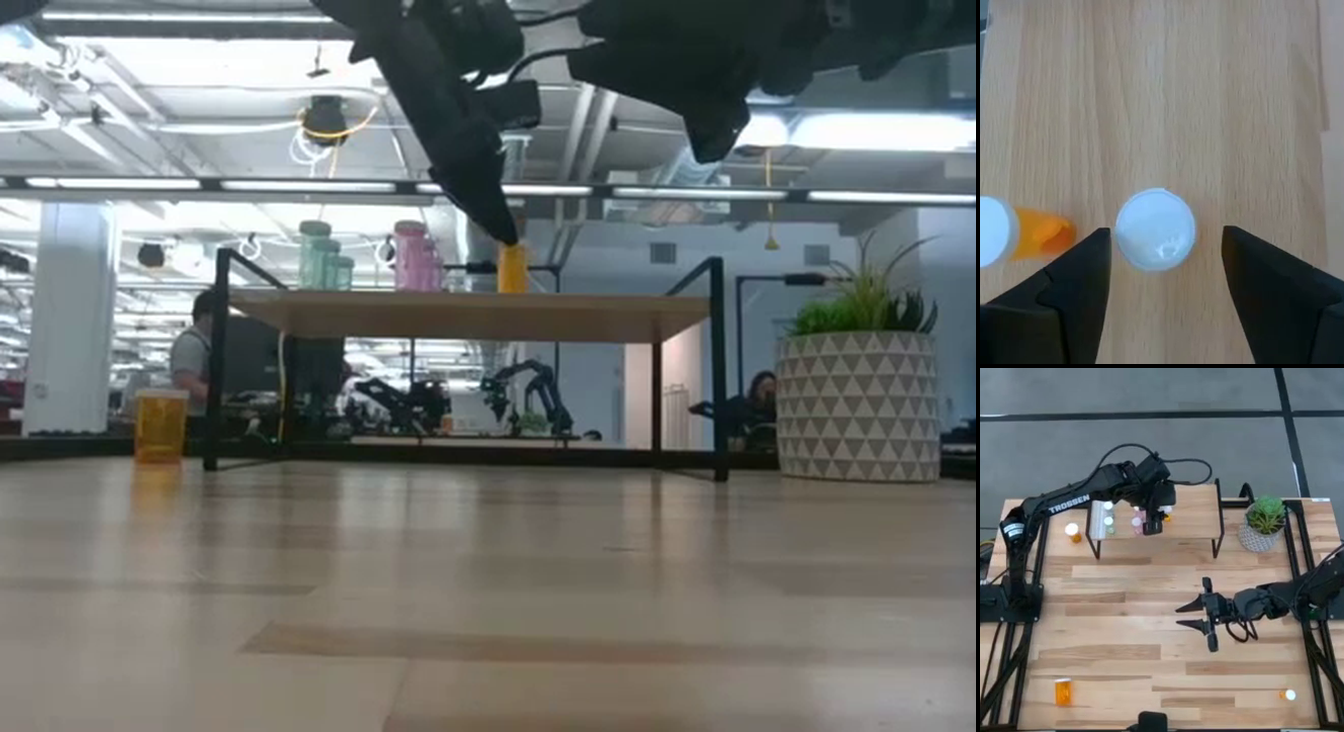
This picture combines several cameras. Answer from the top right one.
| gap fingertips the white-capped bottle at 1155,232 | 0.3 inches. |
